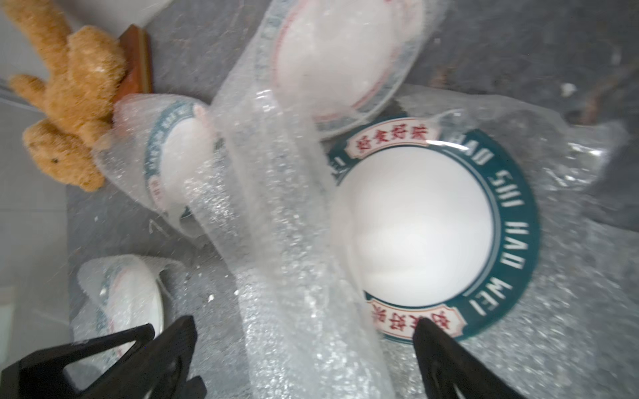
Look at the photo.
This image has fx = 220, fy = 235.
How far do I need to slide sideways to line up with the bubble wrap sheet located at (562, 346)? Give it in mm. right: 201 mm
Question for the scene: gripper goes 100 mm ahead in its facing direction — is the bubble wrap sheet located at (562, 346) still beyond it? no
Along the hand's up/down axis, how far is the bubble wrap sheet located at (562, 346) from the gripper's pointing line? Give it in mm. down: 90 mm
